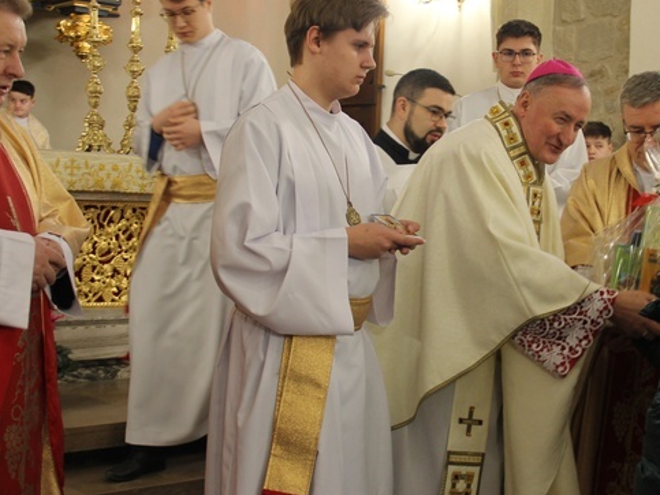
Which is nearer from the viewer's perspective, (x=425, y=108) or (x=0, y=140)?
(x=0, y=140)

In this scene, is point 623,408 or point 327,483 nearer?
point 327,483

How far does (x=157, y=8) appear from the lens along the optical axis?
941cm

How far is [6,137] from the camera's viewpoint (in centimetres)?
347

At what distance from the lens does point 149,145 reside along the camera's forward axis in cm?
486

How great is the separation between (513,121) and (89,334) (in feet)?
11.4

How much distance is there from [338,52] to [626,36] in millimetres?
5594

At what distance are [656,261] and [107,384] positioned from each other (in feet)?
11.7

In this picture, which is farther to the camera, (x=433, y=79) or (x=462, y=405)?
(x=433, y=79)

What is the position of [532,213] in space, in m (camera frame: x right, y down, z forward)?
(0.71, -0.12, 3.79)

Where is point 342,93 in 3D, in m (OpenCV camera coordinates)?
(0.04, -0.46, 3.29)

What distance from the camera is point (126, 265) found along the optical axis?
6444mm

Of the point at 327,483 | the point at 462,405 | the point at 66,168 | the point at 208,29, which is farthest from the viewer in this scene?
the point at 66,168

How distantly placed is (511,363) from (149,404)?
1.76 metres

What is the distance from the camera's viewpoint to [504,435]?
3610mm

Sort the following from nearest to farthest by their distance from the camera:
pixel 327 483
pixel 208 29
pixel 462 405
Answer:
pixel 327 483, pixel 462 405, pixel 208 29

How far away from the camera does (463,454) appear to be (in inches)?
143

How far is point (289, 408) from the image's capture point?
308cm

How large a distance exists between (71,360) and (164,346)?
1713 mm

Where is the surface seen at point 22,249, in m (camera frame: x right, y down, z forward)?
(-0.83, 0.01, 3.02)

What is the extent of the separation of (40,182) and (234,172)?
2.68 feet

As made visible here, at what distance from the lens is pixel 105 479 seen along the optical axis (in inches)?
182

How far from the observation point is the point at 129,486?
4553 millimetres
